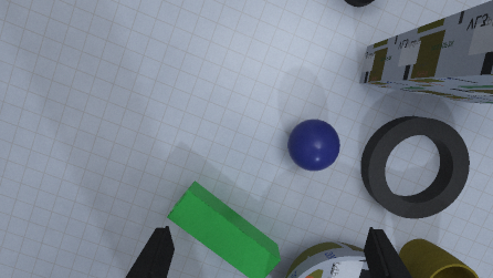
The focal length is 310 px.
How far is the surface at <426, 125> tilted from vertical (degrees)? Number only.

90

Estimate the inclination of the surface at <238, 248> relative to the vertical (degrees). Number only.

90

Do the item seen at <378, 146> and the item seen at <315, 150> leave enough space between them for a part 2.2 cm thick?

yes

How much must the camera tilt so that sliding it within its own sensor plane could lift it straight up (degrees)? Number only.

81

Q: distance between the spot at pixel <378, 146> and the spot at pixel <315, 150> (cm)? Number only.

8.0

